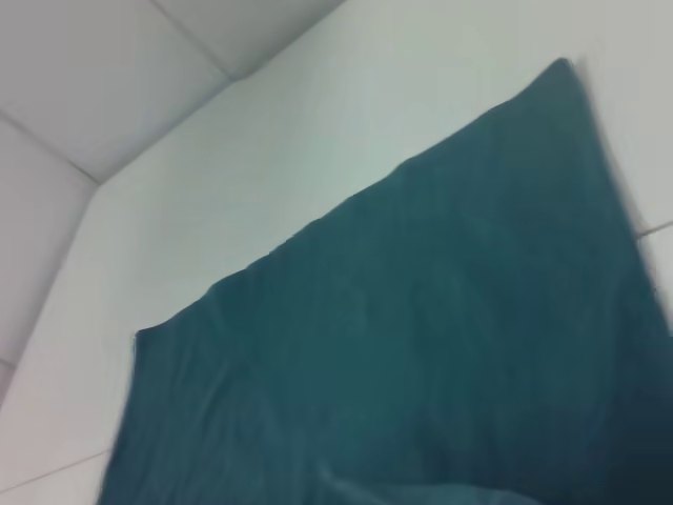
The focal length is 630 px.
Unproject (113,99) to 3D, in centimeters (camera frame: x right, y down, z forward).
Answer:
(-37.5, -25.6, 105.1)

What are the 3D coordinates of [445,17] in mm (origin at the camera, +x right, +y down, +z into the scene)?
(109, -253, 681)

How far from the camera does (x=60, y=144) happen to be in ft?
3.706

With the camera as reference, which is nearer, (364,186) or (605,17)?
(605,17)

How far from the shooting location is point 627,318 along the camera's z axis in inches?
13.61

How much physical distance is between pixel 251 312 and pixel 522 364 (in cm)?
31.0

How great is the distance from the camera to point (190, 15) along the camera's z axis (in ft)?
3.058

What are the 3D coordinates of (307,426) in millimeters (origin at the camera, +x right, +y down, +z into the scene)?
(-26, 126, 472)

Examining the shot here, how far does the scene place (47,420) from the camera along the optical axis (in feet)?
2.667

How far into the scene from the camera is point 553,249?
1.332 feet

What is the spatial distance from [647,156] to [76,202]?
1025mm

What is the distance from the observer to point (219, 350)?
24.36 inches

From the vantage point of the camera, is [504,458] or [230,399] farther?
[230,399]

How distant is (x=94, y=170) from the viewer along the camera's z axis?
118.2cm

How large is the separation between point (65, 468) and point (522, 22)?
65.4 cm

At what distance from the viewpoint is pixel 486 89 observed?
0.557 meters

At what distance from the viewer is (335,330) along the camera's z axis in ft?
1.684

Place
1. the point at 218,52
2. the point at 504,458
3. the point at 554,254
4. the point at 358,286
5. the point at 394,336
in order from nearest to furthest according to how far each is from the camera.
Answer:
the point at 504,458
the point at 554,254
the point at 394,336
the point at 358,286
the point at 218,52

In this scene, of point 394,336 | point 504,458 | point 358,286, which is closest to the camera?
point 504,458

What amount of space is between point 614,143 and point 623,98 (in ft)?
0.134

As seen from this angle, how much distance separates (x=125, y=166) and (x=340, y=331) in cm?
81.6

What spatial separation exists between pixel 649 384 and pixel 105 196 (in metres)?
1.094

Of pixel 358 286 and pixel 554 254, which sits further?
pixel 358 286
